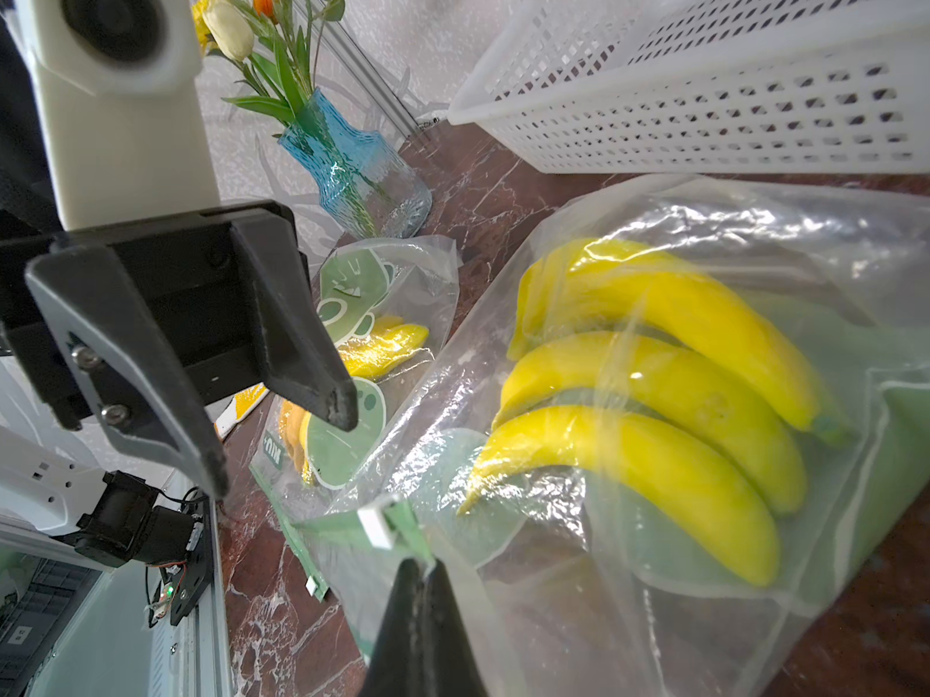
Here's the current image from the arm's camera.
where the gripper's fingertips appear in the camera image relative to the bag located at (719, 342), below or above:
below
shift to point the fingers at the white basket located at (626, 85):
4.1 in to the right, 4.4 in up
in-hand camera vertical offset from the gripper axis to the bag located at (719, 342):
0.9 in up
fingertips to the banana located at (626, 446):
4.4 in
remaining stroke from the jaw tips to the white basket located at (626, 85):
6.7 in
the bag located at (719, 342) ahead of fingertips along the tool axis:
3.1 in
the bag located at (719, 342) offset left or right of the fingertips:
4.6 in to the right
